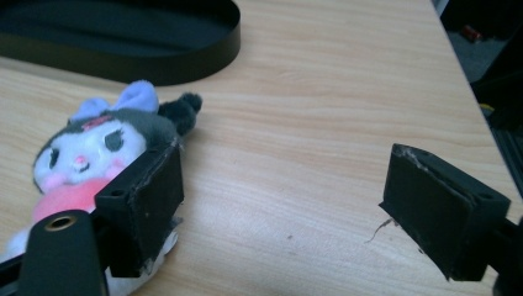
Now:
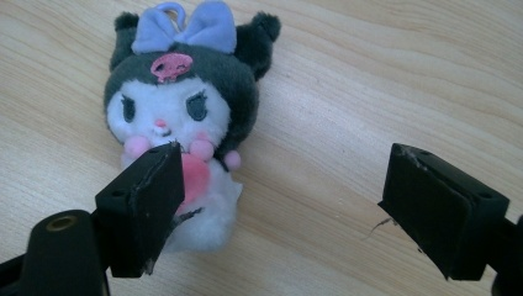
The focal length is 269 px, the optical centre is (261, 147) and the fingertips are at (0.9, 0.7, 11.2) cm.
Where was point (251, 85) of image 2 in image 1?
[169, 128]
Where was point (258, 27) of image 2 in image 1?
[181, 100]
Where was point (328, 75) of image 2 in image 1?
[256, 134]
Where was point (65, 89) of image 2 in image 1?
[13, 182]
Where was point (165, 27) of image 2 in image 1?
[100, 104]
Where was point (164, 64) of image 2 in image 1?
[93, 122]
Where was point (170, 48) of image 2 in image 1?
[101, 114]
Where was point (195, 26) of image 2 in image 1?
[124, 98]
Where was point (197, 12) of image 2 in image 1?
[126, 90]
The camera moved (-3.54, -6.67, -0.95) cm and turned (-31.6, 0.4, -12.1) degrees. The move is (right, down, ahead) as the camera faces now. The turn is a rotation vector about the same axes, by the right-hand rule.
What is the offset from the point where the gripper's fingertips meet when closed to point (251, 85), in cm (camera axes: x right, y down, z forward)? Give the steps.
In image 1: (169, 128)
Lens distortion: small
With the camera's turn undone = (169, 128) rotated by (31.6, -0.4, 12.1) degrees = (169, -72)
Disparity in y = -72 - 85 = -157 px
Pixels from centre = -72 - 147 = -219 px
Depth = (focal length * move down - pixels from centre * move ahead) / disparity = (269 * (-6.67) - (-219) * (-0.95)) / (-157) = (-1794.23 - 208.05) / (-157) = -2002.28 / (-157) = 12.8 cm
Right of the camera = (x - centre x) * depth / focal length = (251 - 261) * 12.8 / 269 = -0.5 cm
Down from the camera = (y - centre y) * depth / focal length = (85 - 147) * 12.8 / 269 = -3.0 cm
Offset = (right, down, depth) - fingertips = (-0.5, -3.0, 12.8) - (0.9, 0.7, 11.2) = (-1.4, -3.7, 1.6) cm
If I closed now, would that point be between the fingertips? no
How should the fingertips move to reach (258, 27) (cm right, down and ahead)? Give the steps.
In image 1: (181, 100)
Lens distortion: small
With the camera's turn undone = (181, 100) rotated by (31.6, -0.4, 12.1) degrees = (186, -115)
Disparity in y = -115 - 27 = -142 px
Pixels from centre = -115 - 147 = -262 px
Depth = (focal length * move down - pixels from centre * move ahead) / disparity = (269 * (-6.67) - (-262) * (-0.95)) / (-142) = (-1794.23 - 248.9) / (-142) = -2043.13 / (-142) = 14.4 cm
Right of the camera = (x - centre x) * depth / focal length = (258 - 261) * 14.4 / 269 = -0.2 cm
Down from the camera = (y - centre y) * depth / focal length = (27 - 147) * 14.4 / 269 = -6.4 cm
Offset = (right, down, depth) - fingertips = (-0.2, -6.4, 14.4) - (0.9, 0.7, 11.2) = (-1.1, -7.1, 3.2) cm
If I closed now, would that point be between the fingertips? no
